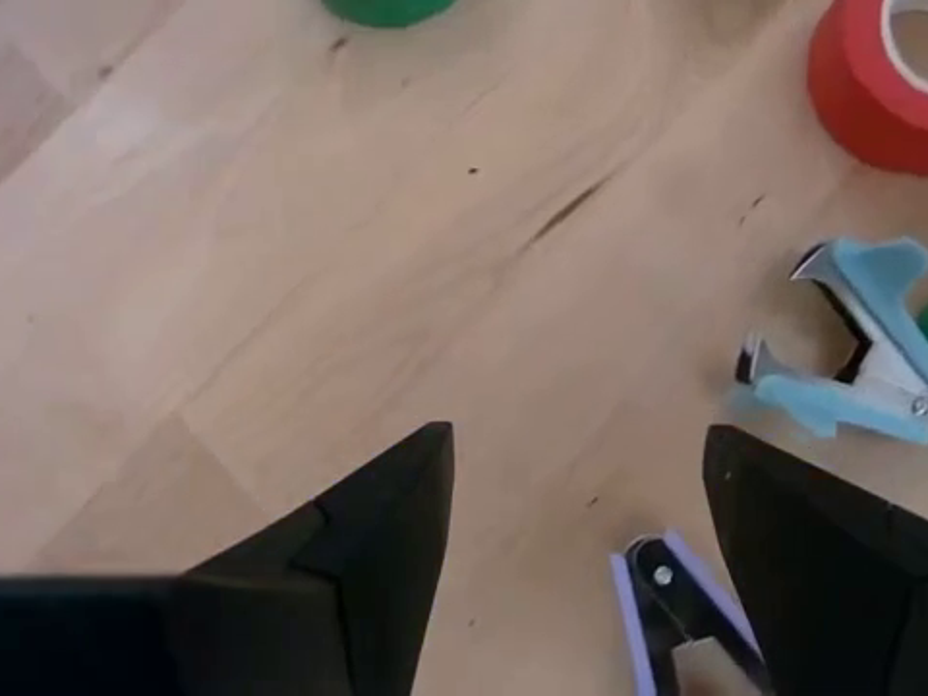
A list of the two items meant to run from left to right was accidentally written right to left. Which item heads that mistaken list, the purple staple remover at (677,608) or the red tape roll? the red tape roll
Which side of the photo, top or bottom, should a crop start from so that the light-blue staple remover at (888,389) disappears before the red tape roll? bottom
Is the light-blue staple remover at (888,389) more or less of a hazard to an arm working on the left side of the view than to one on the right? less
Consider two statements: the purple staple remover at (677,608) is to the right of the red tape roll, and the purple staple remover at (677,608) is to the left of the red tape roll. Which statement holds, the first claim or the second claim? the second claim
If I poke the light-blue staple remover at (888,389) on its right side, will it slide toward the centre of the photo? yes
